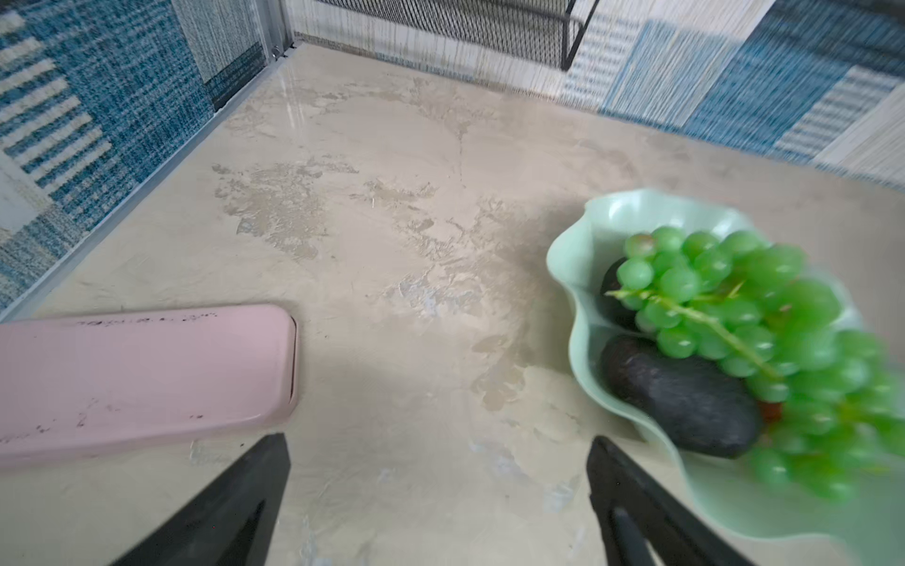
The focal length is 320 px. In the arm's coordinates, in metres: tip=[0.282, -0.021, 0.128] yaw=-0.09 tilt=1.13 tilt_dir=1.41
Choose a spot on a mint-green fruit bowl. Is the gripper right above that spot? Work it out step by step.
Mint-green fruit bowl: at (759, 511)
Where the gripper would land: (405, 496)
Offset right in the image ≈ 0.170 m
Offset up in the image ≈ -0.010 m
Image right, in the arm's axes = (cos(yaw), sin(yaw)) = (cos(-0.09), sin(-0.09)) = (0.996, -0.090)
Image up, in the arm's axes = (-sin(yaw), cos(yaw)) = (0.090, 0.996)
Move = offset right × image right + offset up × image up = 0.170 × (0.996, -0.090) + (-0.010) × (0.090, 0.996) = (0.168, -0.025) m
New position = tip + move = (0.282, -0.021) + (0.168, -0.025) = (0.450, -0.046) m
Distance to move = √(0.168² + (-0.025)²) = 0.170 m
Lined up (within 0.02 m)? 0.170 ≥ 0.02, so no
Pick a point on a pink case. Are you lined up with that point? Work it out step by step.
Pink case: at (108, 382)
Where the gripper would land: (405, 496)
Offset right in the image ≈ -0.161 m
Offset up in the image ≈ 0.045 m
Image right, in the arm's axes = (cos(yaw), sin(yaw)) = (cos(-0.09), sin(-0.09)) = (0.996, -0.090)
Image up, in the arm's axes = (-sin(yaw), cos(yaw)) = (0.090, 0.996)
Move = offset right × image right + offset up × image up = -0.161 × (0.996, -0.090) + 0.045 × (0.090, 0.996) = (-0.156, 0.059) m
New position = tip + move = (0.282, -0.021) + (-0.156, 0.059) = (0.126, 0.038) m
Distance to move = √((-0.156)² + 0.059²) = 0.167 m
Lined up (within 0.02 m)? 0.167 ≥ 0.02, so no
